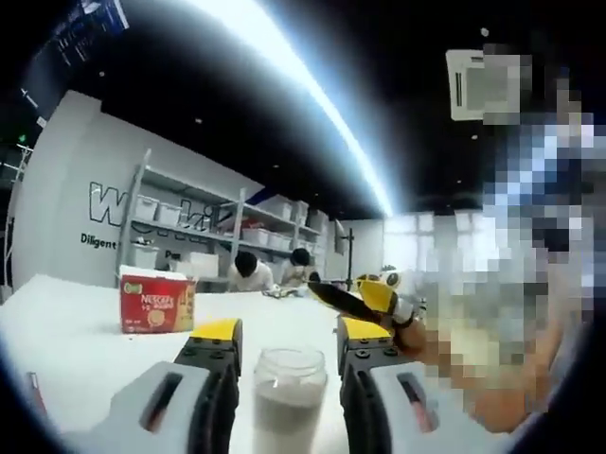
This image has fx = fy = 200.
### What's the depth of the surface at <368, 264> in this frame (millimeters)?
Approx. 5252 millimeters.

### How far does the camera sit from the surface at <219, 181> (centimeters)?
Approx. 313.5 centimeters.

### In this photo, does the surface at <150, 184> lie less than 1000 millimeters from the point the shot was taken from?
Nope.

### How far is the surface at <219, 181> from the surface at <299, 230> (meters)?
Approx. 1.962 meters.

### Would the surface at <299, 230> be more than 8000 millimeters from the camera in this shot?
Nope.

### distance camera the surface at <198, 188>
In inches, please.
Approx. 87.8 inches.

